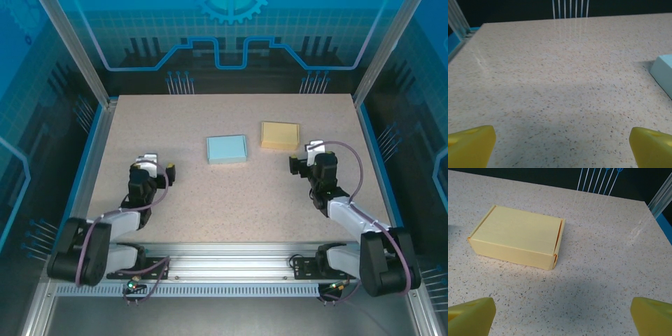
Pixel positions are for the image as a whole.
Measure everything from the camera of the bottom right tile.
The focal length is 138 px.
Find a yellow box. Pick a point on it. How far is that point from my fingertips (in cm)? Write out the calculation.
Where the fingertips would meet: at (562, 304), depth ≈ 9.3 cm
Yellow box: at (516, 236), depth ≈ 23.9 cm
Ahead = object depth − fingertip depth = 23.9 − 9.3 = 14.6 cm
Right of the fingertips ≈ -7.8 cm
Down from the fingertips ≈ -6.4 cm
Distance = √(ahead² + right² + down²) = √(14.6² + (-7.8)² + (-6.4)²) = 17.7 cm
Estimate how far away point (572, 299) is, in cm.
22.7
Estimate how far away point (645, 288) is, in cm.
25.9
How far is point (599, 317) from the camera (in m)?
0.214
